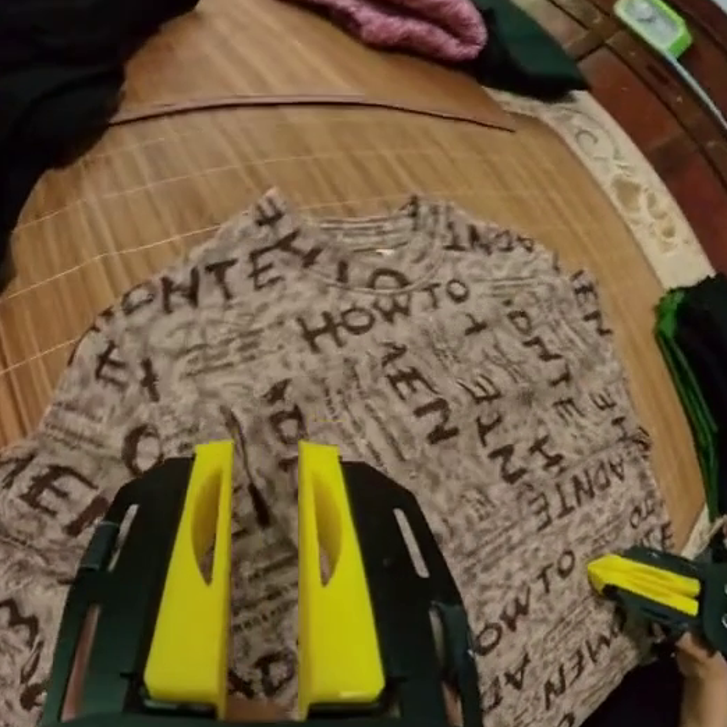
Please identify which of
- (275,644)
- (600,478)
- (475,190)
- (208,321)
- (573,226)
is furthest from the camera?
(573,226)

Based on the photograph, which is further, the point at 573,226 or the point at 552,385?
the point at 573,226

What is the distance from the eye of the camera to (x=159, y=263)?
0.410 metres

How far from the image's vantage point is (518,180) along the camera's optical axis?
0.826 m

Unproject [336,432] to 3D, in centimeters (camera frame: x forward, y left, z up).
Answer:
(40.6, 2.7, -7.0)

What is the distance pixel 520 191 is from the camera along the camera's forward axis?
2.640 feet

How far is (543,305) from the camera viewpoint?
2.024 ft

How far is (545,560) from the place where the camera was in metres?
0.470

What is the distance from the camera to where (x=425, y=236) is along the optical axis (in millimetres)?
578

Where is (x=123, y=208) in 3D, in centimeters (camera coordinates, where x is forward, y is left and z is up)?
(42.1, 28.1, 21.1)

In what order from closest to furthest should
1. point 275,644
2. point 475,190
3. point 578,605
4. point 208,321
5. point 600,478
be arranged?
point 275,644, point 208,321, point 578,605, point 600,478, point 475,190

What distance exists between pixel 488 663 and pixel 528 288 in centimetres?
53.2

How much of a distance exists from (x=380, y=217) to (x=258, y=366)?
0.302 m

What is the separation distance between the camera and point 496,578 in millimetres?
425

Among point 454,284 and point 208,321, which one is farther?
point 454,284

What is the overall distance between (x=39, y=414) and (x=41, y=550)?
5.49 inches

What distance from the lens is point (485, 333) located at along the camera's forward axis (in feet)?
1.809

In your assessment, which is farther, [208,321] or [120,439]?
[208,321]

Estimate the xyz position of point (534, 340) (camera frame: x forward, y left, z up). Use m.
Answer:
(0.579, -0.254, 0.042)

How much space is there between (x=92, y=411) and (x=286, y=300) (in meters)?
0.242

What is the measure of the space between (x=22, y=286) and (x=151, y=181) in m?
0.215

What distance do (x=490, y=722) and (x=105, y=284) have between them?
2.305 ft

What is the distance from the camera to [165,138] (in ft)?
1.611
